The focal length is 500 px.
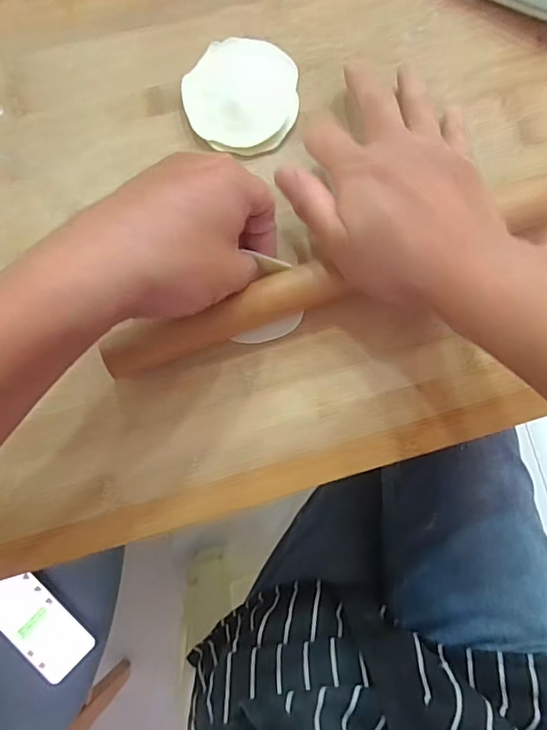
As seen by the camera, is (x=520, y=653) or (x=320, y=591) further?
(x=320, y=591)

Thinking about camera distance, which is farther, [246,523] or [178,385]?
[246,523]

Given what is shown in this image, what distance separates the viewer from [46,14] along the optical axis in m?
0.346

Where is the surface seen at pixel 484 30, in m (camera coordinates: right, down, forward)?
(0.146, -0.231, 0.345)

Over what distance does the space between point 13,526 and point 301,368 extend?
0.194m

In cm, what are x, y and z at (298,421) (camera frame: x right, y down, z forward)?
(1.5, 3.5, 30.6)

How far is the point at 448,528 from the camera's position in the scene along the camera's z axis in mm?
422

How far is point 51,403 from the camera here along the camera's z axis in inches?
12.14

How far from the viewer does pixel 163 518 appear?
297 millimetres

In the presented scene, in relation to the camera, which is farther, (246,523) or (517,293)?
(246,523)

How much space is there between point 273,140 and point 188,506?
0.241 metres

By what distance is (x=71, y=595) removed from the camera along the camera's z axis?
57.8cm

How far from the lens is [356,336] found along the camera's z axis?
1.033 ft

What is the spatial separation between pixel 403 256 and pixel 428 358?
0.274 feet

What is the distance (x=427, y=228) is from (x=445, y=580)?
30.8 cm

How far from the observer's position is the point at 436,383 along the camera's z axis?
0.310m

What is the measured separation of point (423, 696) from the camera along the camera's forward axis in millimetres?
364

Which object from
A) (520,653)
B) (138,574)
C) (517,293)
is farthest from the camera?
(138,574)

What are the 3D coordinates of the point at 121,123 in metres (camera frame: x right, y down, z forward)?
(-0.104, -0.165, 0.340)

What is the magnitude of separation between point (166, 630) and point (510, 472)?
914 millimetres

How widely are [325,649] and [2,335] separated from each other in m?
0.370

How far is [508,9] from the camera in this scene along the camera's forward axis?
0.346m

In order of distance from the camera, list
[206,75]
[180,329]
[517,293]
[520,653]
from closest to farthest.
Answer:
[517,293] → [180,329] → [206,75] → [520,653]
